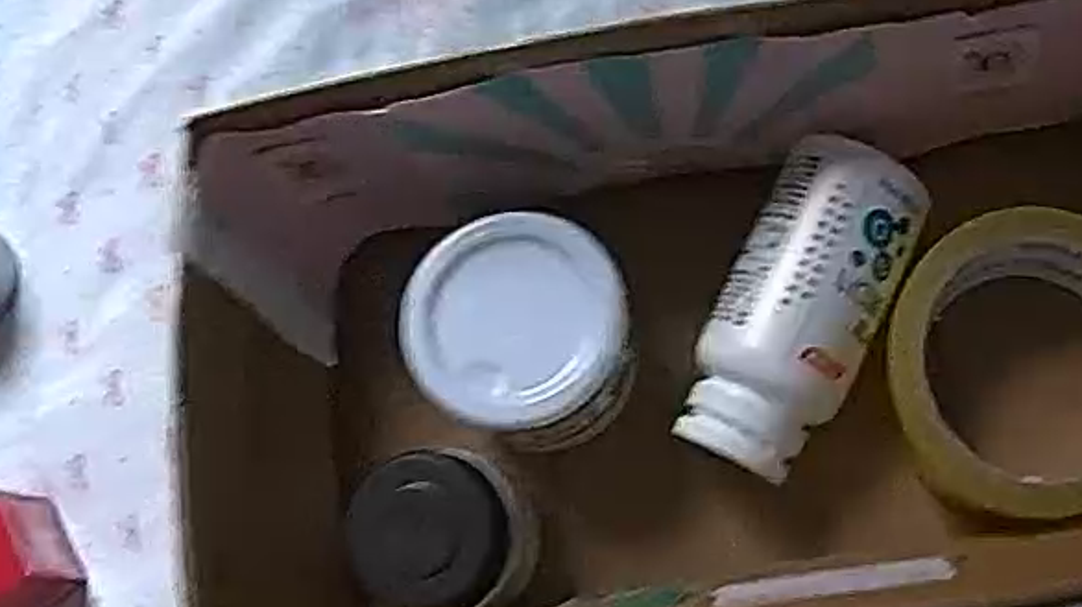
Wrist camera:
Across the image, toward the white-lidded jar at pixel x=519, y=351, which way does the white bottle at pixel x=796, y=318 need to go? Left or right?
left
Given a 60 millimeters finger opening, is the white bottle at pixel x=796, y=318 too wide? (Y/N)
N
